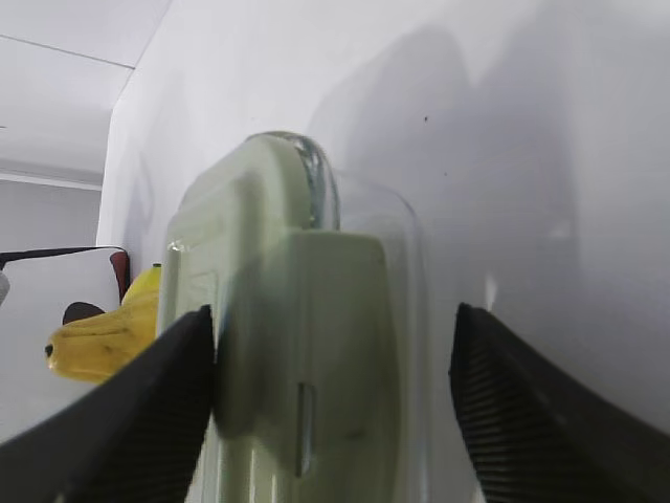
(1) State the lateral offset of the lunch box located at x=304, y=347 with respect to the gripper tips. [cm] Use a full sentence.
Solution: The side-to-side move that centers the gripper on the lunch box located at x=304, y=347 is 0.6 cm to the left.
